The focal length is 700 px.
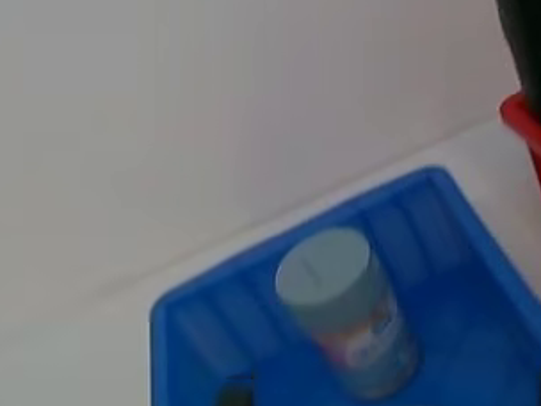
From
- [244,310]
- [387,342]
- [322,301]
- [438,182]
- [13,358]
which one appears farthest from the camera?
[13,358]

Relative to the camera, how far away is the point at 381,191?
0.377 m

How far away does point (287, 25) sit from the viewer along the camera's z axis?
450 millimetres

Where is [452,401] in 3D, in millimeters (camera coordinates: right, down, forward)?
(89, 97, 337)

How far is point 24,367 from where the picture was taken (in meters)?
0.517

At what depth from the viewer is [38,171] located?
48.4 centimetres

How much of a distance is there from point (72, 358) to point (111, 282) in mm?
62

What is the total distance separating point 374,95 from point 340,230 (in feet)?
0.571

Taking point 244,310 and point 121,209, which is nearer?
point 244,310

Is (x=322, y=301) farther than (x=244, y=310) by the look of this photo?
No

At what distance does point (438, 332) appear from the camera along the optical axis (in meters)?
0.372

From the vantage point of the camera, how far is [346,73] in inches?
18.61

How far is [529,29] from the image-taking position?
32.5cm

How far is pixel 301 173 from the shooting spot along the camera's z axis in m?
0.510

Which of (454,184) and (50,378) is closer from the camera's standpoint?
(454,184)

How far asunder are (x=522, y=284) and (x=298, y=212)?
0.253 meters

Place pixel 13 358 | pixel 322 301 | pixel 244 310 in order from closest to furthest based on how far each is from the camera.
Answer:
pixel 322 301
pixel 244 310
pixel 13 358

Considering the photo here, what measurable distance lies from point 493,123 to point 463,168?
5.3 centimetres

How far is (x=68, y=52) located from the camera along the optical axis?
1.456 feet

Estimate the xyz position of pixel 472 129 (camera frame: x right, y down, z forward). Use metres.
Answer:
(0.150, -0.055, 0.505)

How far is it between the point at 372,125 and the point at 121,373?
9.27 inches

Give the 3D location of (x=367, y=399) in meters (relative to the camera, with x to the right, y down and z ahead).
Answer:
(0.049, 0.099, 0.355)

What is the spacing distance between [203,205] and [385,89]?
153mm
